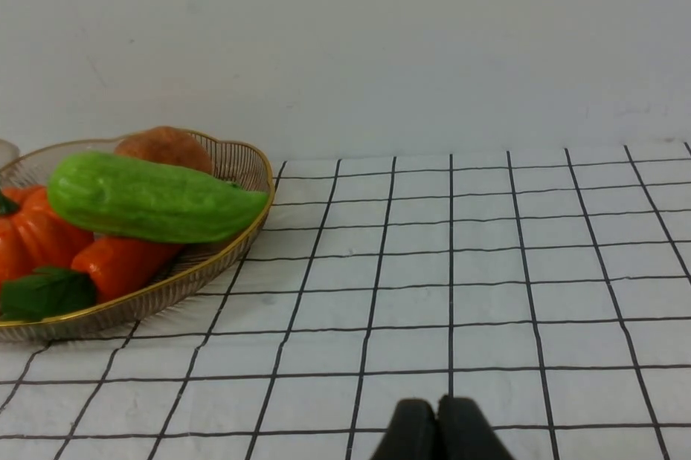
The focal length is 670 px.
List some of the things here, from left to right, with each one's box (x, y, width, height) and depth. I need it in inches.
- green cucumber: [48, 152, 221, 92], 15.7 in
- orange carrot: [71, 236, 113, 67], 16.5 in
- orange pumpkin: [115, 126, 98, 48], 19.0 in

